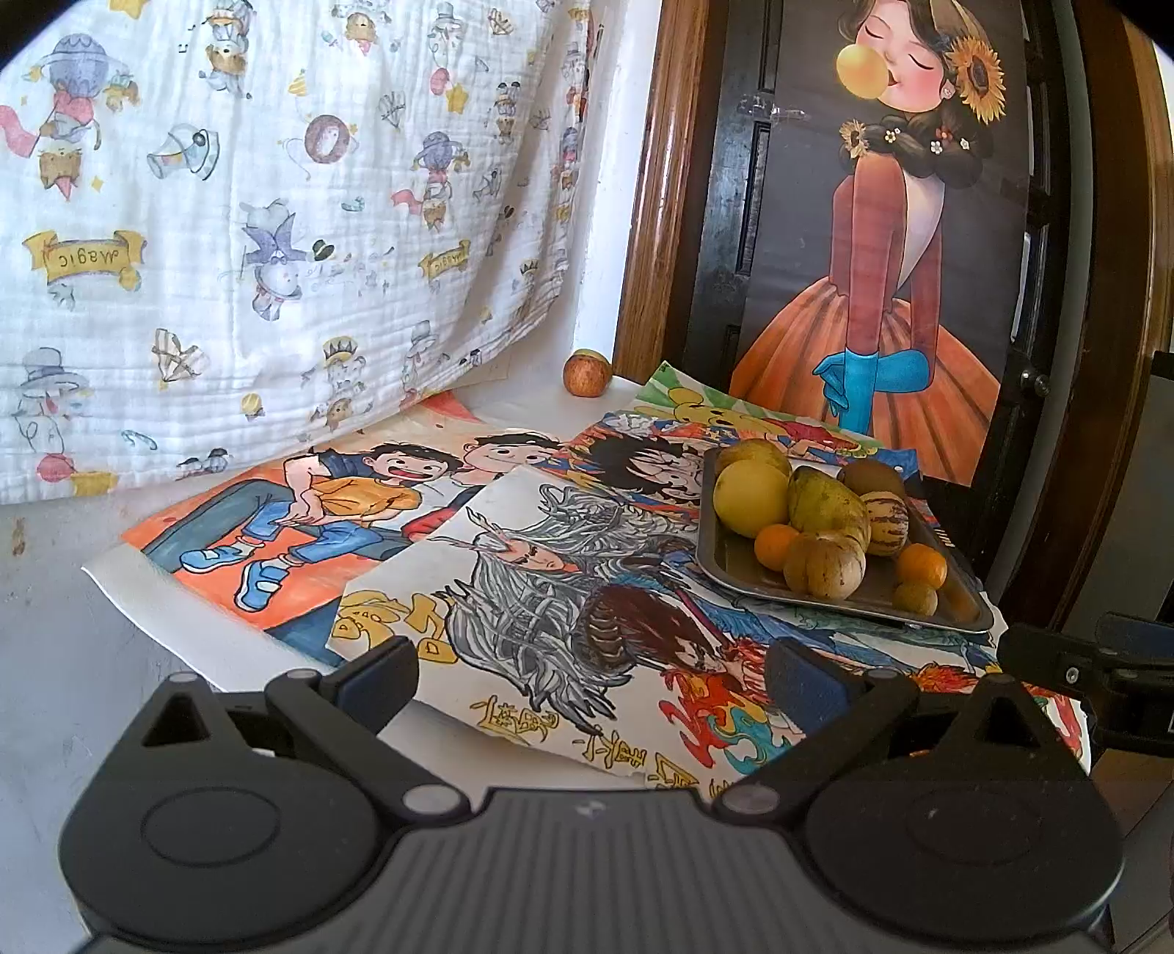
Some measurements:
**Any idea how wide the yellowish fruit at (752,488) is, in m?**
0.050 meters

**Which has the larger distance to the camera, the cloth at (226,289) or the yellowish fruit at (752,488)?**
the yellowish fruit

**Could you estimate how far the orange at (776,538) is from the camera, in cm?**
33.0 centimeters

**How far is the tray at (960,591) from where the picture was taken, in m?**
0.310 meters

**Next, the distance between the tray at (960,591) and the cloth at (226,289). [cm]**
50.0 centimeters

